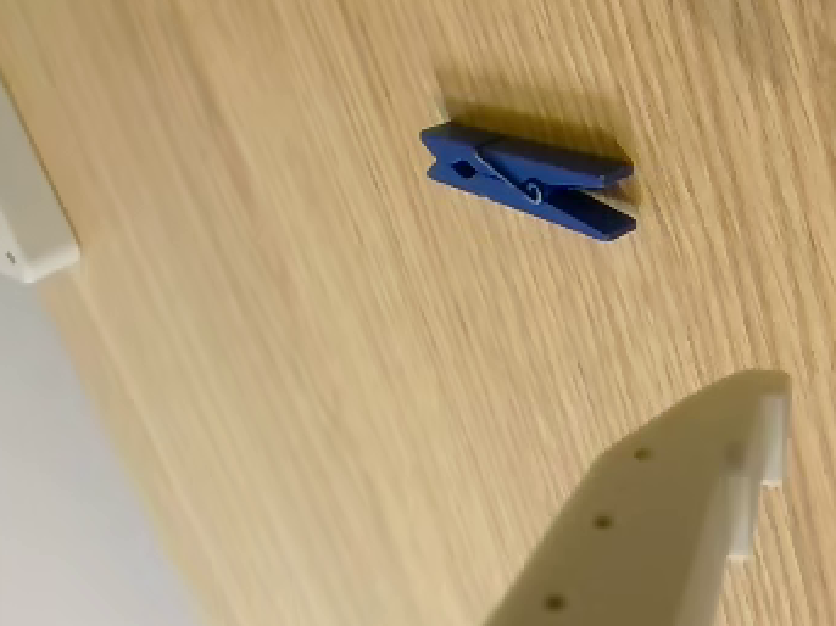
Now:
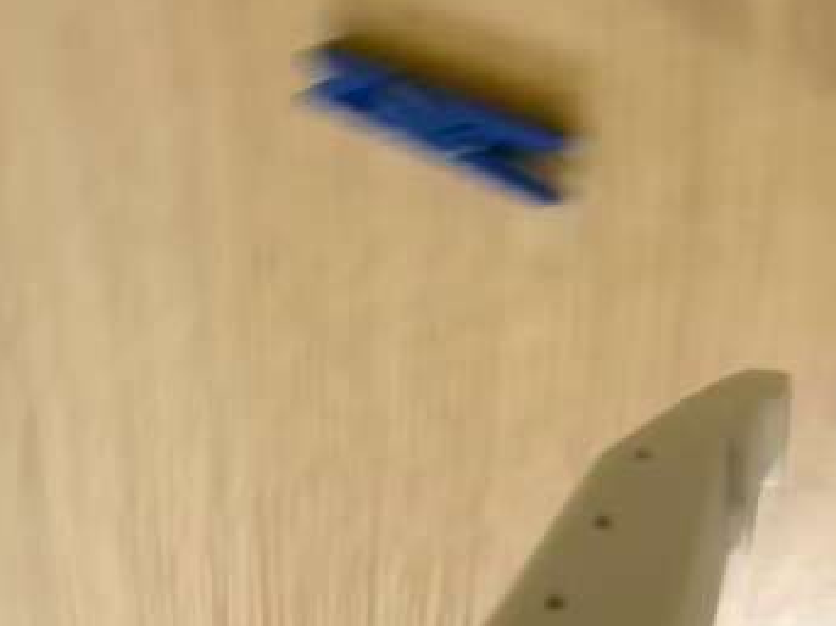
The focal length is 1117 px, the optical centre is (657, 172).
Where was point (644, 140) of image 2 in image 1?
[680, 168]
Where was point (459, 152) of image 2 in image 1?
[537, 202]
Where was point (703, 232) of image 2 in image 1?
[749, 251]
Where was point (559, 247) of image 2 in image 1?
[647, 278]
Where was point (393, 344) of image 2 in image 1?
[557, 382]
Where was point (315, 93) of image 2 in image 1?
[431, 165]
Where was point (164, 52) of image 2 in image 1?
[333, 144]
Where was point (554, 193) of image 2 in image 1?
[626, 229]
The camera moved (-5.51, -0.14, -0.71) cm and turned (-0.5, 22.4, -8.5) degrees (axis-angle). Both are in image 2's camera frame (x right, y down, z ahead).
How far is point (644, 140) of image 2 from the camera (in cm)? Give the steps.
Match in image 1: (680, 168)
Lens distortion: small
With the camera's turn undone = (680, 168) rotated by (0.5, -22.4, 8.5) degrees = (226, 127)
Disparity in x = 226 − 644 = -418 px
Pixels from centre = 226 − 657 = -431 px
Depth = (focal length × move right − pixels from centre × move ahead) / disparity = (1117 × (-5.51) − (-431) × (-0.71)) / (-418) = (-6154.67 − 306.01) / (-418) = -6460.68 / (-418) = 15.5 cm
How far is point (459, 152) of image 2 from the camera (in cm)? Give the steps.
Match in image 1: (537, 202)
Lens distortion: small
With the camera's turn undone = (537, 202) rotated by (0.5, -22.4, 8.5) degrees = (49, 139)
Disparity in x = 49 − 459 = -410 px
Pixels from centre = 49 − 657 = -608 px
Depth = (focal length × move right − pixels from centre × move ahead) / disparity = (1117 × (-5.51) − (-608) × (-0.71)) / (-410) = (-6154.67 − 431.68) / (-410) = -6586.35 / (-410) = 16.1 cm
